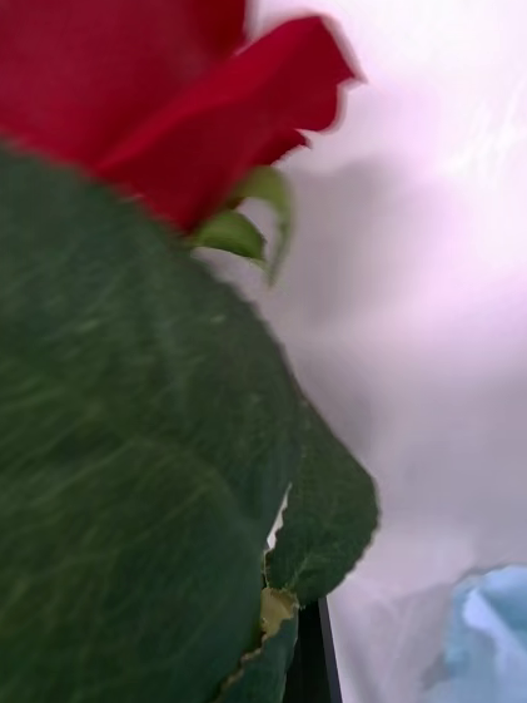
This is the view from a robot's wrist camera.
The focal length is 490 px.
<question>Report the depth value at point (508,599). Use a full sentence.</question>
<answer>Seen from the camera, point (508,599) lies at a depth of 0.111 m.</answer>
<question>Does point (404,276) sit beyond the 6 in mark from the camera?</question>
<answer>no</answer>
